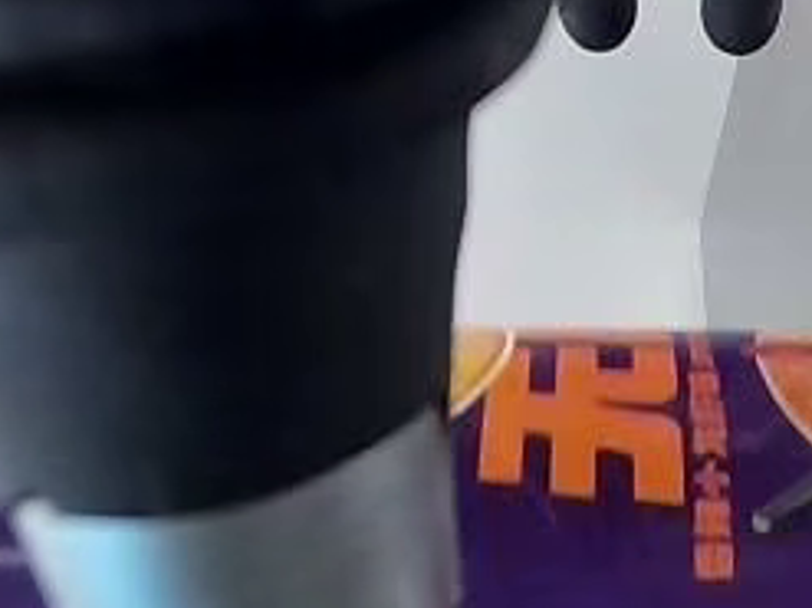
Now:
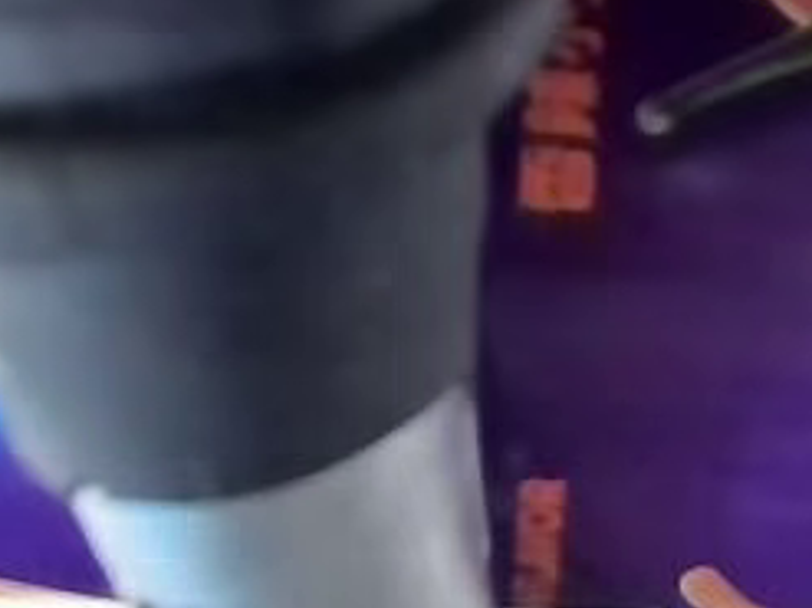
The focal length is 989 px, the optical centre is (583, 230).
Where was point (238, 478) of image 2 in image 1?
on the gripper
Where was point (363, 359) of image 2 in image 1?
on the gripper
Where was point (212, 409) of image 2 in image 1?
on the gripper
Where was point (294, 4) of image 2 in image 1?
on the gripper
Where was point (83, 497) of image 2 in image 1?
on the gripper
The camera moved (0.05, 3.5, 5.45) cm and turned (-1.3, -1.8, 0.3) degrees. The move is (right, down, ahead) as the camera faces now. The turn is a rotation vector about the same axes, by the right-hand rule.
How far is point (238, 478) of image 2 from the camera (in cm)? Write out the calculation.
Match in image 1: it moves with the camera, so can't triangulate
Depth by eye ≈ 6.5 cm
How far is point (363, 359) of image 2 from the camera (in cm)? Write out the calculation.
Match in image 1: it moves with the camera, so can't triangulate
Depth by eye ≈ 6.4 cm
